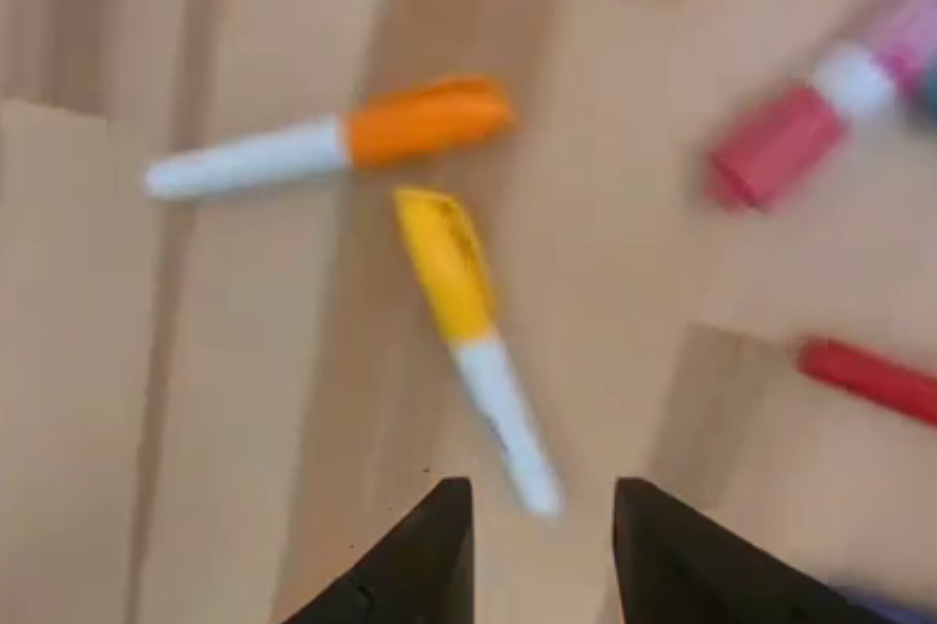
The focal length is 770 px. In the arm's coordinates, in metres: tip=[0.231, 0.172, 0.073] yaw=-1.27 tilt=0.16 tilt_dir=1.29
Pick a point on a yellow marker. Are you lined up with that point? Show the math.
Yellow marker: pixel (473, 347)
Spot straight below the gripper: (557, 362)
Offset right in the image ≈ -0.020 m
Offset up in the image ≈ 0.004 m
Image right, in the arm's axes = (cos(yaw), sin(yaw)) = (cos(-1.27), sin(-1.27)) = (0.296, -0.955)
Image up, in the arm's axes = (-sin(yaw), cos(yaw)) = (0.955, 0.296)
Move = offset right × image right + offset up × image up = -0.020 × (0.296, -0.955) + 0.004 × (0.955, 0.296) = (-0.002, 0.020) m
New position = tip + move = (0.231, 0.172) + (-0.002, 0.020) = (0.229, 0.192) m
Length of the move = √((-0.002)² + 0.020²) = 0.02010 m
Lined up (within 0.02 m)? 0.02010 ≥ 0.02, so no
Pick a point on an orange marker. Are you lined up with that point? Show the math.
Orange marker: pixel (330, 143)
Spot straight below the gripper: (557, 362)
Offset right in the image ≈ -0.053 m
Offset up in the image ≈ 0.050 m
Image right, in the arm's axes = (cos(yaw), sin(yaw)) = (cos(-1.27), sin(-1.27)) = (0.296, -0.955)
Image up, in the arm's axes = (-sin(yaw), cos(yaw)) = (0.955, 0.296)
Move = offset right × image right + offset up × image up = -0.053 × (0.296, -0.955) + 0.050 × (0.955, 0.296) = (0.032, 0.065) m
New position = tip + move = (0.231, 0.172) + (0.032, 0.065) = (0.263, 0.237) m
Length of the move = √(0.032² + 0.065²) = 0.072 m
Lined up (within 0.02 m)? 0.072 ≥ 0.02, so no
